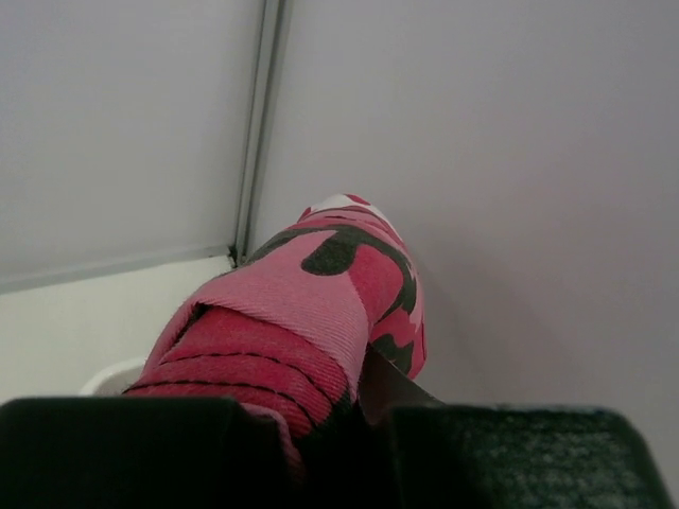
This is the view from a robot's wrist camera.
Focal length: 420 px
The distance separating the surface at [632, 223] and the surface at [505, 90] is roughly 11.6 centimeters.
Relative to the camera, the surface at [468, 195] sits at a depth of 31.7 centimeters.
The surface at [505, 90] has a depth from the camera of 27.3 centimeters.
The 3D distance between the surface at [507, 224] and the surface at [433, 31] comes to 15.9 centimeters.
The distance from the surface at [468, 195] to the surface at [454, 353] is 13.8 centimeters.
